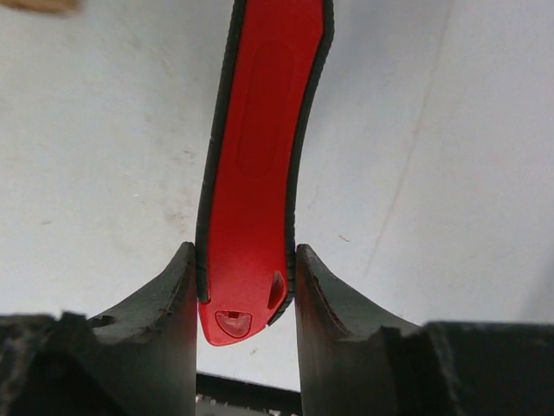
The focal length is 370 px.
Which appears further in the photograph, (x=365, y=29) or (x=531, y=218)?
(x=531, y=218)

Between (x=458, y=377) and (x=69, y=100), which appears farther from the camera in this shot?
(x=69, y=100)

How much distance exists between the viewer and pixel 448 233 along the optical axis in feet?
0.691

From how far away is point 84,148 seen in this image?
19.5cm

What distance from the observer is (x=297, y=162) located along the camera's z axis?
0.420 ft

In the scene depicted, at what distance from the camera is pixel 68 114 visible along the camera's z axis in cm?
18.9

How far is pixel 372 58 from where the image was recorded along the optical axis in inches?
7.13

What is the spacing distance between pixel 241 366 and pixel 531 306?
17.8 centimetres

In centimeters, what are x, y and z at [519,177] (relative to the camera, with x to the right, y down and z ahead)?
(12.5, -1.6, 20.0)

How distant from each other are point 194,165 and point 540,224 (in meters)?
0.189

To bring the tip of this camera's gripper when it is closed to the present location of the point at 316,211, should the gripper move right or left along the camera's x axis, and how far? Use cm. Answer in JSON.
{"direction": "right", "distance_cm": 3.2}

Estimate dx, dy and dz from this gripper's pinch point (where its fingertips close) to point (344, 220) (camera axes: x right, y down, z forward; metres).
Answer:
(0.048, -0.011, 0.059)

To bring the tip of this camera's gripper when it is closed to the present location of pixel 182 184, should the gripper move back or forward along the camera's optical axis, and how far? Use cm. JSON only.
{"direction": "forward", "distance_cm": 5.2}

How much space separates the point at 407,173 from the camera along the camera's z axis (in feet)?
0.654

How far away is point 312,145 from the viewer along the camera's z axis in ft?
0.638

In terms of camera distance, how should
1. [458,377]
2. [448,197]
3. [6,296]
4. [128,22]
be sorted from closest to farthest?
[458,377]
[128,22]
[448,197]
[6,296]

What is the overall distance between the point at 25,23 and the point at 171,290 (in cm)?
16.8

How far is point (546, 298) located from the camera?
22.4 cm

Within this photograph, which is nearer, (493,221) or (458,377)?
(458,377)

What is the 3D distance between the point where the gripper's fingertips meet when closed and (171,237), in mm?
80

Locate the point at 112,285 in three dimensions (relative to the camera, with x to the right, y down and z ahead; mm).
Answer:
(-102, 48, 223)

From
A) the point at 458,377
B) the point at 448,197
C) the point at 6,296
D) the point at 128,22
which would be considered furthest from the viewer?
the point at 6,296

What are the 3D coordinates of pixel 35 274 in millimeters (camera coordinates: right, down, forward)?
(-150, 41, 221)

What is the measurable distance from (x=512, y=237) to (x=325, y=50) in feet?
0.525

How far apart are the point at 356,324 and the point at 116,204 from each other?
0.171 meters

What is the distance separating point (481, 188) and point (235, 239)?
14.3 centimetres

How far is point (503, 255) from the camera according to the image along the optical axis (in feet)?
0.705
